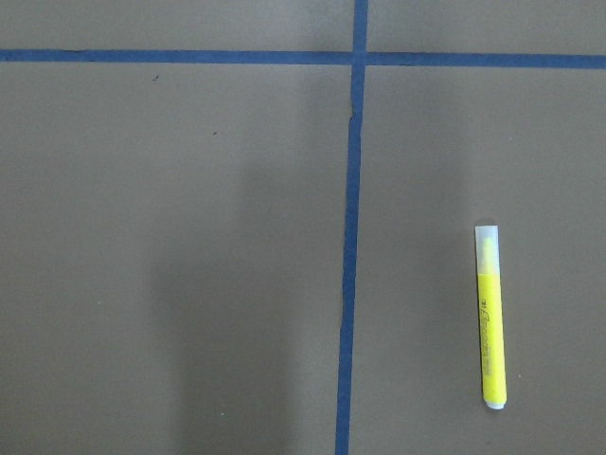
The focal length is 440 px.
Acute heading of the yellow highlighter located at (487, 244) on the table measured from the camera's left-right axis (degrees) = 87
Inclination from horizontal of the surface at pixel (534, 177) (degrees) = 0
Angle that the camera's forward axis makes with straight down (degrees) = 4
